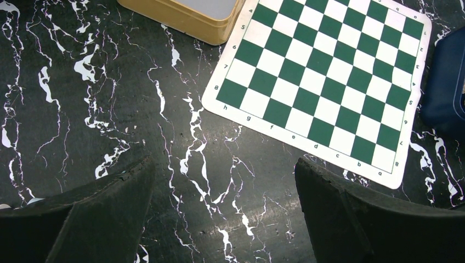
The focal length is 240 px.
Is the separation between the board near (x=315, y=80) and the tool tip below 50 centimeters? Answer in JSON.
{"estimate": true}
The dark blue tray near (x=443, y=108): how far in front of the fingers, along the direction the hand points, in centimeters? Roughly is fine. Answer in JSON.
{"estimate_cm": 18}
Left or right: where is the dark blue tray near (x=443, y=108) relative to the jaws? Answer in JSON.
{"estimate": "right"}
